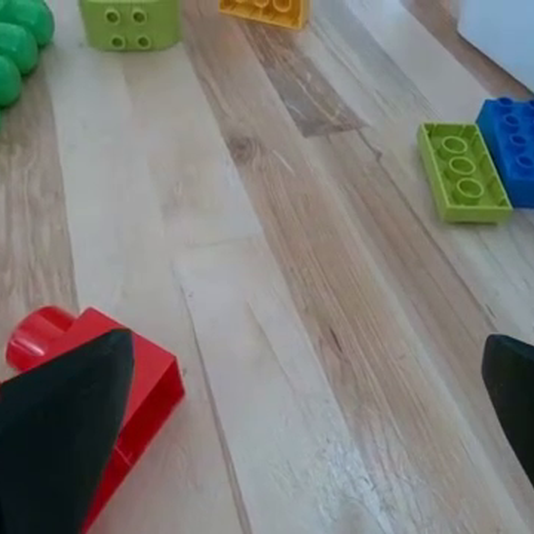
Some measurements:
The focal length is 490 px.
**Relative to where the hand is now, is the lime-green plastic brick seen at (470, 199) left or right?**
right

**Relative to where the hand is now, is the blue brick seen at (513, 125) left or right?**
right

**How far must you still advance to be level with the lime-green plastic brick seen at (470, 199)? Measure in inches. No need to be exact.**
5 inches

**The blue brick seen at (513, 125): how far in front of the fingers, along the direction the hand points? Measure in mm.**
168 millimetres

